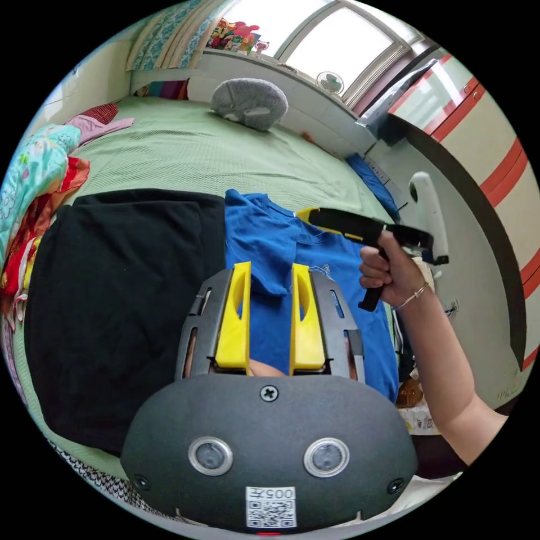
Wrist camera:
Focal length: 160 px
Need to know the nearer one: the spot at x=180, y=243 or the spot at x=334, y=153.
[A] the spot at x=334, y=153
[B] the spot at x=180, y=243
[B] the spot at x=180, y=243
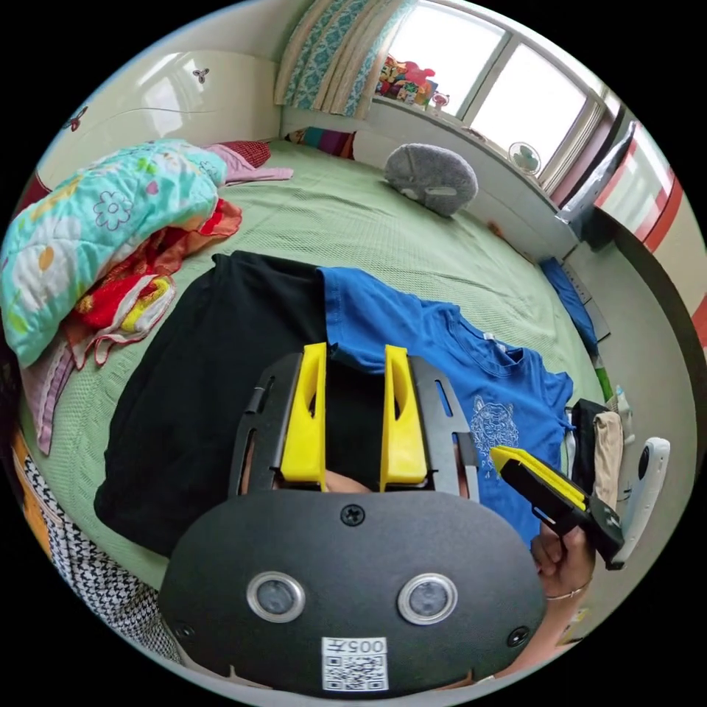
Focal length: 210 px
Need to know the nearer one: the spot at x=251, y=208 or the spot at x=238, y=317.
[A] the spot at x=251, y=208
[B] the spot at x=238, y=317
[B] the spot at x=238, y=317
